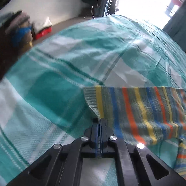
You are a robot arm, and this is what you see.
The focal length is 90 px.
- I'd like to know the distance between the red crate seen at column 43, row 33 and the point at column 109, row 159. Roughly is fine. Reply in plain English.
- A straight line from the red crate seen at column 43, row 33 to the point at column 109, row 159 would be 1.47 meters long.
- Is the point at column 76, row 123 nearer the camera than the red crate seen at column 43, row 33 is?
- yes
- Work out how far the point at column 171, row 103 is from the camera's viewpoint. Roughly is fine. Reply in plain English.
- Along the camera's viewing axis, the point at column 171, row 103 is 0.14 meters out.
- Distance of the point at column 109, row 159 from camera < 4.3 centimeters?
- no
